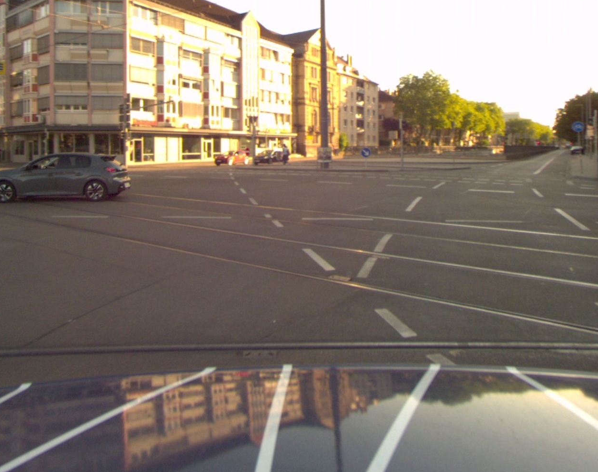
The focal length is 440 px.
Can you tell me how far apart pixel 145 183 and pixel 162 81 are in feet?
92.4

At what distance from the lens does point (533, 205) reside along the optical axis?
12.5m

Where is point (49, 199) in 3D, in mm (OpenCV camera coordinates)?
(-7176, -1071, 12251)

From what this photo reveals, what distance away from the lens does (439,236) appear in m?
8.32

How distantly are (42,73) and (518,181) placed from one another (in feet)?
139

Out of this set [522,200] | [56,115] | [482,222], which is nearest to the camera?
[482,222]

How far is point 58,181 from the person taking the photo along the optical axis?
12.1 m

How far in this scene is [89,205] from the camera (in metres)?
12.4

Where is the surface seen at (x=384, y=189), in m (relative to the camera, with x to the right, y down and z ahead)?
(3.08, -1.78, 16.17)

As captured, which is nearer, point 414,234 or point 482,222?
point 414,234

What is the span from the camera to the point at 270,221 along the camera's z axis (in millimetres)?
9978

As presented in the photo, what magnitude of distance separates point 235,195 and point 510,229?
8.51m

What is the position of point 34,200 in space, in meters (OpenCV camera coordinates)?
(-7.59, -1.04, 12.24)

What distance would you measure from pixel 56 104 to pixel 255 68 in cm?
2528

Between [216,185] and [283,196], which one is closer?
[283,196]

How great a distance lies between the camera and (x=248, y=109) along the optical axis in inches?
2136

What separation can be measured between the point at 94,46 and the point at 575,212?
41.0 meters

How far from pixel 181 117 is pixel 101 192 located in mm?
34460

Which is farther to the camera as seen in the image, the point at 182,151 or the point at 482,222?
the point at 182,151

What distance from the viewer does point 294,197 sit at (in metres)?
14.0

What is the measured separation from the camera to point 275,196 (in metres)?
14.3

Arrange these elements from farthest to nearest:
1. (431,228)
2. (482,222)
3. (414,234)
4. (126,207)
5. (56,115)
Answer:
1. (56,115)
2. (126,207)
3. (482,222)
4. (431,228)
5. (414,234)

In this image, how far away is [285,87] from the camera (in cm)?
6147
